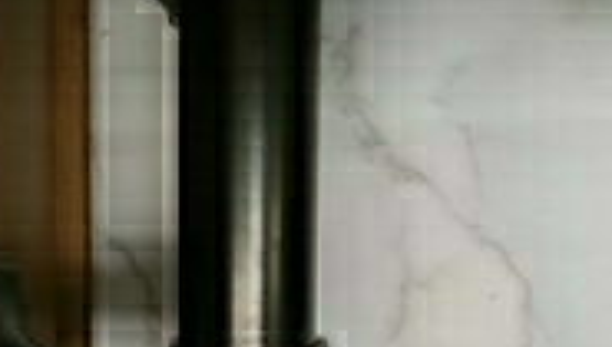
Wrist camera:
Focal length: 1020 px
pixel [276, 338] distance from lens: 5.9 inches.
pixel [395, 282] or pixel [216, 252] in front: Pixel [216, 252].
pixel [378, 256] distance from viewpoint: 9.1 inches.
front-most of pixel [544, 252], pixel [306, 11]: Pixel [306, 11].
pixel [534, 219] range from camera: 9.0 inches.
